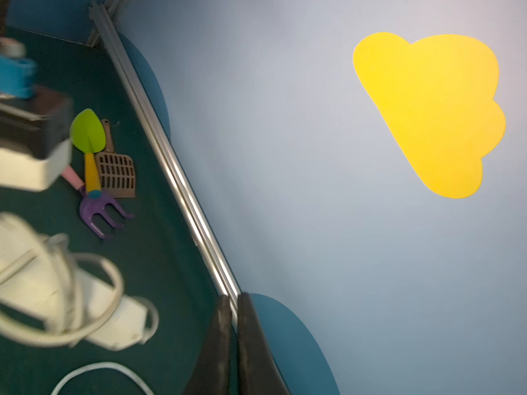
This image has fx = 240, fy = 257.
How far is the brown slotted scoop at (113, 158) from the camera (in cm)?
54.5
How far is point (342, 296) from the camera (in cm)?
44.3
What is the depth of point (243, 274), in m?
0.57
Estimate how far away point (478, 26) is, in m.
0.30
